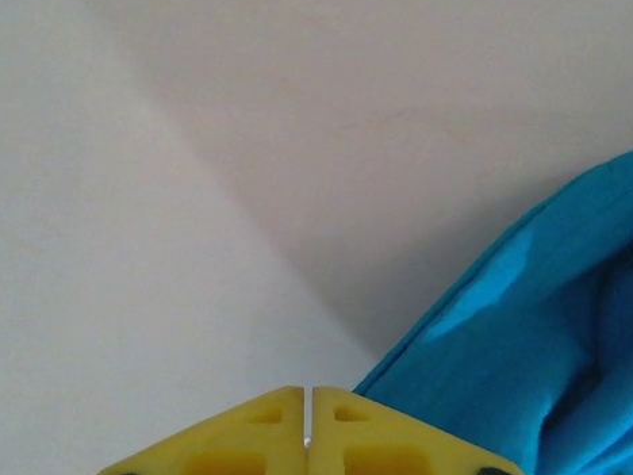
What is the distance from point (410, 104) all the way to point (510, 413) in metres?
0.125

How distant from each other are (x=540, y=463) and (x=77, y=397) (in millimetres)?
179

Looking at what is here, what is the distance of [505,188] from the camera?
0.223m

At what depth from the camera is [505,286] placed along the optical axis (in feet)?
0.636

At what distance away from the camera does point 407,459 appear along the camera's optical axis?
0.240 ft

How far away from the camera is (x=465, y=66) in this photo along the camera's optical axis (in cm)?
22.5

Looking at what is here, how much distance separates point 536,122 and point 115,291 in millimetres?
190

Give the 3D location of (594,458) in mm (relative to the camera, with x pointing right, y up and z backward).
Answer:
(98, -78, -192)

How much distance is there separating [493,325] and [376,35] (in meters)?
0.127

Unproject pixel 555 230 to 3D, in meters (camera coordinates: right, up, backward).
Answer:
(0.084, 0.003, -0.189)

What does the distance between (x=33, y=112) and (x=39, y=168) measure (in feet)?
0.080

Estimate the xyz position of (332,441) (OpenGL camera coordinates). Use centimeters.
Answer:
(0.2, -2.7, -7.2)

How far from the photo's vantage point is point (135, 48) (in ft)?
0.734

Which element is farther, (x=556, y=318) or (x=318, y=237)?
(x=318, y=237)

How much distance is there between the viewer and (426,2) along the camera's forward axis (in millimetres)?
226

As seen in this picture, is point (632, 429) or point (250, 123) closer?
point (632, 429)

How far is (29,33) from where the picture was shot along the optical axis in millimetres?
223

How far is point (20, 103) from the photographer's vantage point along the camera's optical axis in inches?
8.75

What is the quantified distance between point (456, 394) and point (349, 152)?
0.103 m

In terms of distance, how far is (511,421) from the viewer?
0.184 m
